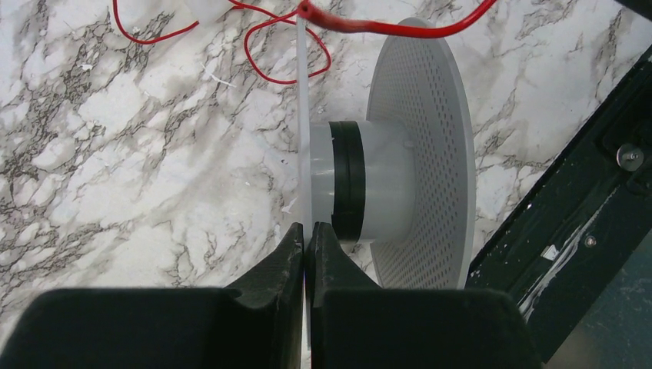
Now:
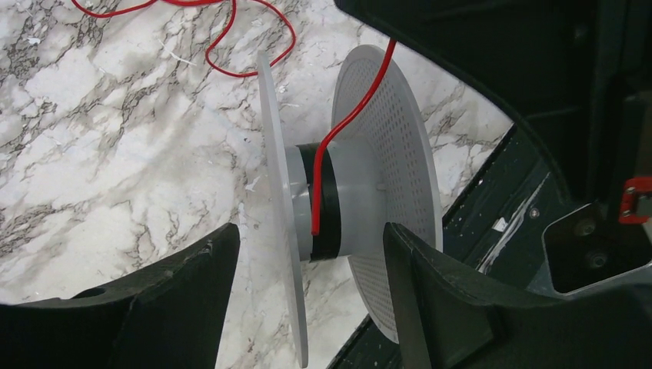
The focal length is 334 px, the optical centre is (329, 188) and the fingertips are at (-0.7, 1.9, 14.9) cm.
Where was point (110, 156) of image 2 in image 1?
[153, 177]
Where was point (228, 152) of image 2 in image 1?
[265, 174]
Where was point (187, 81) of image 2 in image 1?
[227, 103]
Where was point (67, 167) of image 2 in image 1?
[114, 187]
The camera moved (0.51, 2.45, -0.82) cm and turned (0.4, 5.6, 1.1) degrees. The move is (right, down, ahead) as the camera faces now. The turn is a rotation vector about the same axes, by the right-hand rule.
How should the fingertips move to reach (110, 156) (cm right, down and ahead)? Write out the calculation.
Match in image 1: (153, 177)
Lens distortion: small
Corrected for the turn = (153, 177) rotated by (-0.4, -5.6, -1.1) degrees = (109, 183)
Parallax in y = 183 - 156 = 27 px
Pixels from centre = 183 - 188 = -5 px
Depth = (focal length * move down - pixels from centre * move ahead) / parallax = (334 * 2.45 - (-5) * (-0.82)) / 27 = (818.3 - 4.1) / 27 = 814.2 / 27 = 30.2 cm
Right of the camera ≈ -20.1 cm
Down from the camera ≈ -2.9 cm
From the fingertips = (right, down, depth) - fingertips = (-20.1, -2.9, 30.2) - (-0.7, 1.9, 14.9) = (-19.4, -4.8, 15.3) cm
If I closed now, would that point be between the fingertips? no
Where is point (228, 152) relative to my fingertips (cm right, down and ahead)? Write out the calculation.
Match in image 1: (265, 174)
Lens distortion: small
Corrected for the turn = (265, 174) rotated by (-0.4, -5.6, -1.1) degrees = (230, 178)
Parallax in y = 178 - 152 = 26 px
Pixels from centre = 178 - 188 = -10 px
Depth = (focal length * move down - pixels from centre * move ahead) / parallax = (334 * 2.45 - (-10) * (-0.82)) / 26 = (818.3 - 8.2) / 26 = 810.1 / 26 = 31.2 cm
Right of the camera = (x - centre x) * depth / focal length = (228 - 329) * 31.2 / 334 = -9.4 cm
Down from the camera = (y - centre y) * depth / focal length = (152 - 188) * 31.2 / 334 = -3.4 cm
From the fingertips = (right, down, depth) - fingertips = (-9.4, -3.4, 31.2) - (-0.7, 1.9, 14.9) = (-8.7, -5.3, 16.3) cm
If I closed now, would that point be between the fingertips? no
